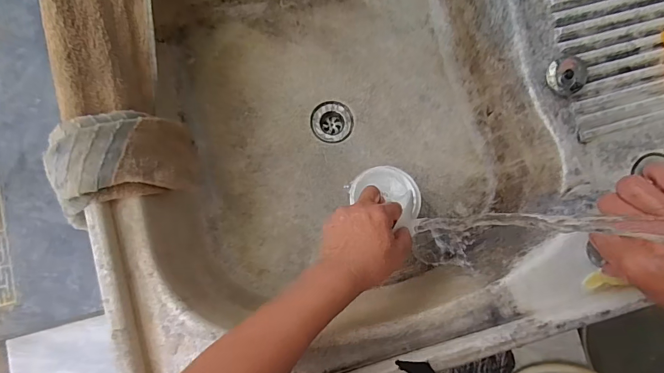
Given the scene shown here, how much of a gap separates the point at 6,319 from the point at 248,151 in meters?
1.086

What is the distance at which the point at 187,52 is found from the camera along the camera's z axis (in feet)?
1.842

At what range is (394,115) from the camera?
59.6cm

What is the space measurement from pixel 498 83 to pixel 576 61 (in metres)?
0.091

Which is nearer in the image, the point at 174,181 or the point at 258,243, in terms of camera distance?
the point at 174,181

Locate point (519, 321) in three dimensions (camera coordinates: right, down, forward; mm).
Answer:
(181, 131, 353)

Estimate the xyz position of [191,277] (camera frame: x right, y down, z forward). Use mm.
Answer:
(-158, 101, 407)

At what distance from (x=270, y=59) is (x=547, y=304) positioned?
1.668ft

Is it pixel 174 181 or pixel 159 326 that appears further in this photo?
pixel 174 181

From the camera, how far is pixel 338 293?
307mm

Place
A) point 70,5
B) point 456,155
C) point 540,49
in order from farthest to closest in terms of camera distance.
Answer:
point 456,155
point 540,49
point 70,5

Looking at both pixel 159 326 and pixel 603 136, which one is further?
pixel 603 136

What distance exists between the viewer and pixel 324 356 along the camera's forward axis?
34.7cm

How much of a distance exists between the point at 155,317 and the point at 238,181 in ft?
0.789

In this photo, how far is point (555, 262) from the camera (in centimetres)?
37.0

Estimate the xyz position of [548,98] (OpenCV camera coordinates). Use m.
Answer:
(0.273, -0.111, 0.459)

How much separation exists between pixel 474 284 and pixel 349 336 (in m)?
0.143

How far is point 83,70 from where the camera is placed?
0.366m

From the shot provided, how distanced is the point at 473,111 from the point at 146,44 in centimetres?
45.9

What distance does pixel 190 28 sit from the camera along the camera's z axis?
1.863ft

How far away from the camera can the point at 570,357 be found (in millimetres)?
1096

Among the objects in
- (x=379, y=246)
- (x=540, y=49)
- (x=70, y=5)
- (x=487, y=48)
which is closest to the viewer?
(x=379, y=246)

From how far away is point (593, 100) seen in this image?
18.34 inches
